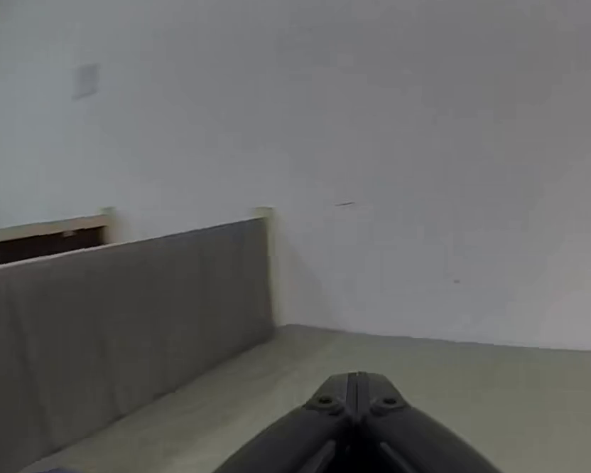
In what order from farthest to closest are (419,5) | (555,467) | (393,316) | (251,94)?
1. (251,94)
2. (393,316)
3. (419,5)
4. (555,467)

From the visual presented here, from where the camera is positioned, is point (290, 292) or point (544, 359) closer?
point (544, 359)

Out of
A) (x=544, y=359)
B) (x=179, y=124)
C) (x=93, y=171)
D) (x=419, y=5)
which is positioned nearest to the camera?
(x=544, y=359)

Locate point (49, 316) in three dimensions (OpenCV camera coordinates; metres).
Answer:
(-0.454, 0.148, 0.653)

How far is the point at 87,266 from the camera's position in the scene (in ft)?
2.392

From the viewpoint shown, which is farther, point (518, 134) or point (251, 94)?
point (251, 94)

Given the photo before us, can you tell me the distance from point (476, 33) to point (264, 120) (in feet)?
2.289

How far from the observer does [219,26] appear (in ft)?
4.277

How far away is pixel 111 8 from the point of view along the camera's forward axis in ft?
5.305

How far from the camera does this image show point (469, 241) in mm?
998

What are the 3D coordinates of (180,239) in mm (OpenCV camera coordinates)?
(-274, 9, 945)

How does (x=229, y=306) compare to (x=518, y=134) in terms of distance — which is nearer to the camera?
(x=518, y=134)

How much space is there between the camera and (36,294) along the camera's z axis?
63.3 cm

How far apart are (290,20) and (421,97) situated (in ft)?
1.637

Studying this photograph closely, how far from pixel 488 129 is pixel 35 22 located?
272.4cm

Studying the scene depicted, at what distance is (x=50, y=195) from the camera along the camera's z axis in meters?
2.102

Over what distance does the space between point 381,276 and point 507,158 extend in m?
0.483

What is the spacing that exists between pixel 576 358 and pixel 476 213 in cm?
46.9

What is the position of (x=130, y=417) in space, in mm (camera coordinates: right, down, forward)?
(-364, 386, 780)

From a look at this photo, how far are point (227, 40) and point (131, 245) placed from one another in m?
0.843

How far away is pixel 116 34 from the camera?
1.610 m

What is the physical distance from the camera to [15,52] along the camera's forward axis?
7.386ft

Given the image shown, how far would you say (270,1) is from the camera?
1.186 m
